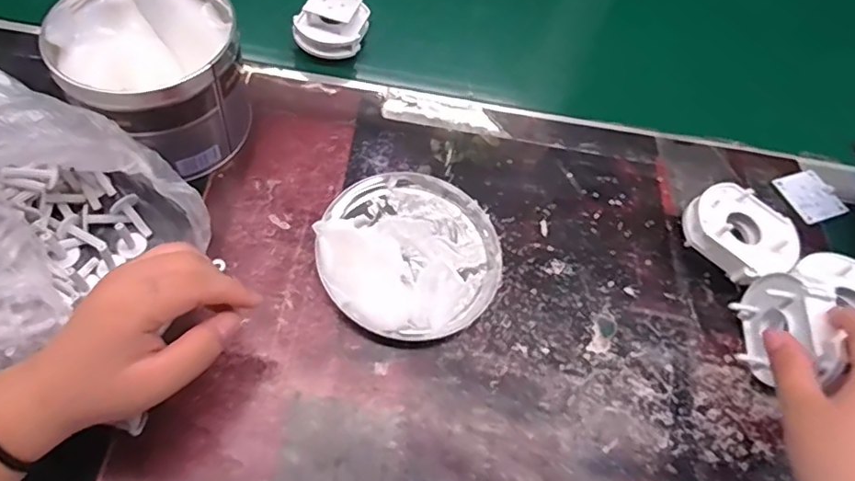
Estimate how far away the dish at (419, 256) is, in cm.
39.9
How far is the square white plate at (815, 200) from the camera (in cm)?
45.3
